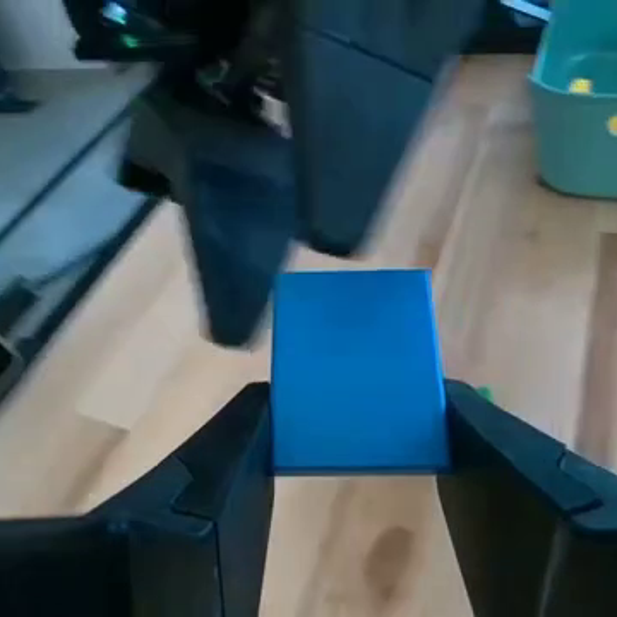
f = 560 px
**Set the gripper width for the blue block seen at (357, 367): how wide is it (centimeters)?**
3.0 cm

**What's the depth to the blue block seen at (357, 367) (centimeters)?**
10.0 cm

